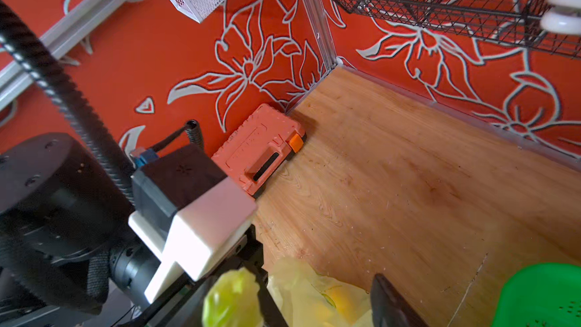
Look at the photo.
How far do I shift left or right to line up with the plastic bag located at (x=231, y=313)? [cm]
left 2.1 cm
how far in front of the tool tip is the green perforated basket located at (x=556, y=323), along the approach
[cm]
approx. 10.9 cm
sideways offset the green perforated basket located at (x=556, y=323) vs gripper
[cm]
right 33.2 cm
